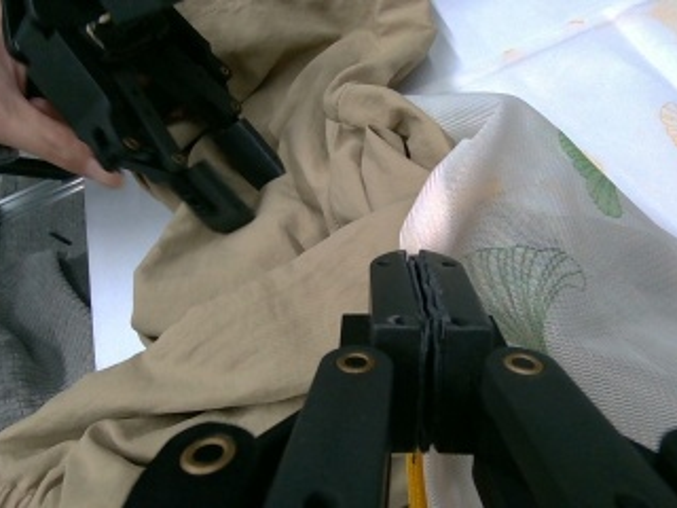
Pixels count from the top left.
Question: Let me know the depth of the white leaf-print cloth at 659,191.
A) 10.3 cm
B) 45.6 cm
C) 21.6 cm
Answer: C)

Question: Let me know the depth of pixel 87,106.
A) 20.1 cm
B) 33.5 cm
C) 12.1 cm
D) 55.8 cm
Answer: A)

Question: Let me know the depth of pixel 671,276.
A) 18.9 cm
B) 10.8 cm
C) 57.4 cm
D) 32.9 cm
Answer: A)

